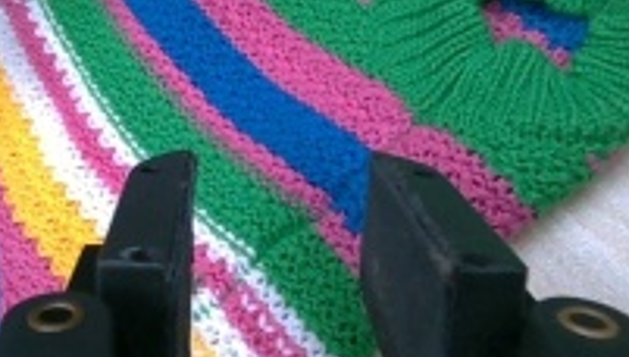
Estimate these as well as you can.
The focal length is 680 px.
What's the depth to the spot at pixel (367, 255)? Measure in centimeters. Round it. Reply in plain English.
The spot at pixel (367, 255) has a depth from the camera of 10 centimeters.
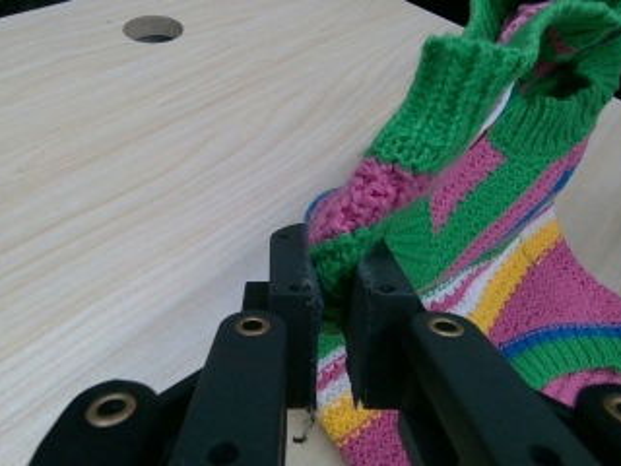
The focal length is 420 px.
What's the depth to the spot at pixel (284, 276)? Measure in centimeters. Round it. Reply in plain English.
The spot at pixel (284, 276) has a depth from the camera of 9 centimeters.
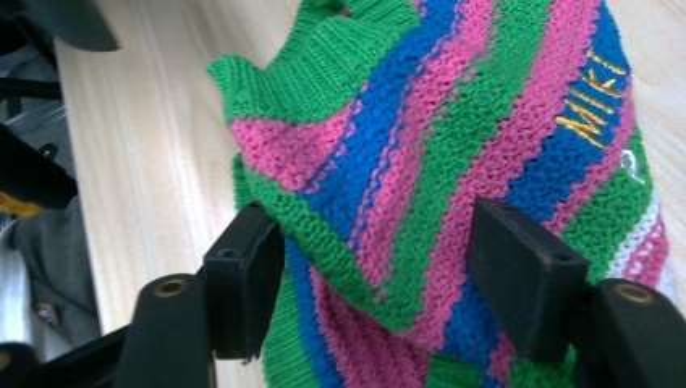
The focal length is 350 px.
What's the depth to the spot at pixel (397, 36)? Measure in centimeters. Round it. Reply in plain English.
The spot at pixel (397, 36) has a depth from the camera of 9 centimeters.
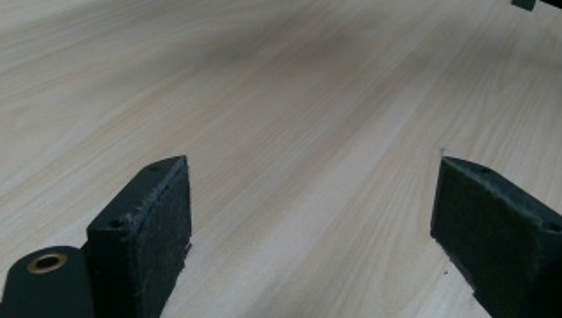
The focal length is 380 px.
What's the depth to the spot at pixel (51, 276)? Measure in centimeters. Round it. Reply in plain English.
The spot at pixel (51, 276) has a depth from the camera of 6 centimeters.
